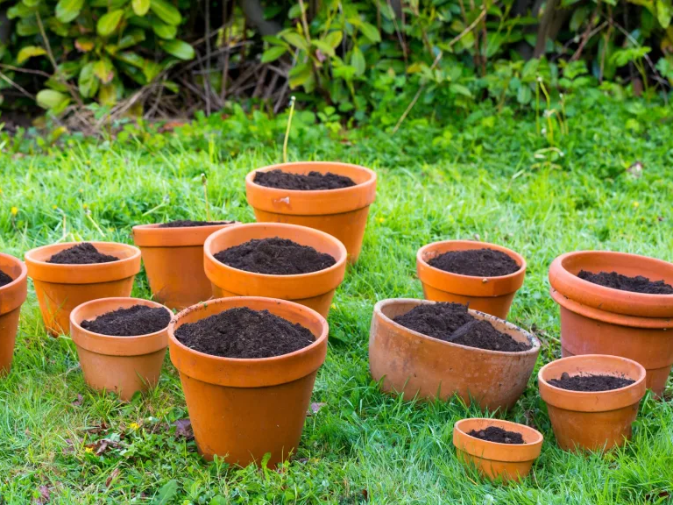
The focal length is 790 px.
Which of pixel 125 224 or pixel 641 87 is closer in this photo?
pixel 125 224

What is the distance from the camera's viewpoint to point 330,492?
2.22 m

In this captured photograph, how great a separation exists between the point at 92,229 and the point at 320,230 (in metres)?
1.17

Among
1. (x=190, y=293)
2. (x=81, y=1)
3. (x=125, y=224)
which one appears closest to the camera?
(x=190, y=293)

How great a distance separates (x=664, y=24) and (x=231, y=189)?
137 inches

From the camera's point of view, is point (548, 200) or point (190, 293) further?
point (548, 200)

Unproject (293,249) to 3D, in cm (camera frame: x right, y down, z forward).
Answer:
(-16, -1, 289)

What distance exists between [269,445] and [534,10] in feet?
15.3

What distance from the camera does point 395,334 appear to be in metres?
2.57

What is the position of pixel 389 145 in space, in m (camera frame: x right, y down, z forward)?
(0.34, -0.68, 5.09)

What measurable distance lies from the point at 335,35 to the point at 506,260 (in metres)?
2.71

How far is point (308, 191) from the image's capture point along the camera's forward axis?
325 cm

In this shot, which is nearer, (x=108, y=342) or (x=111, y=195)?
(x=108, y=342)

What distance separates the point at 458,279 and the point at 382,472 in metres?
0.93

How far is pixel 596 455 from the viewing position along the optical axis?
238 centimetres

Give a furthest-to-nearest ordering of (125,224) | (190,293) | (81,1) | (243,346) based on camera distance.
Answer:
(81,1)
(125,224)
(190,293)
(243,346)

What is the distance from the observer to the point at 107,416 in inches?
97.1

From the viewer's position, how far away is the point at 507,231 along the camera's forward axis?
4.09 meters

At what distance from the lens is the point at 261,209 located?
3330 mm

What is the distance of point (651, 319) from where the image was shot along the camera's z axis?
263 cm

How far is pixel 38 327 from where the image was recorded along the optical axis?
2.97 m

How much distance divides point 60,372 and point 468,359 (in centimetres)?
140

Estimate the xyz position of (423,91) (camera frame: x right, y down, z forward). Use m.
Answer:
(0.60, -1.11, 5.50)
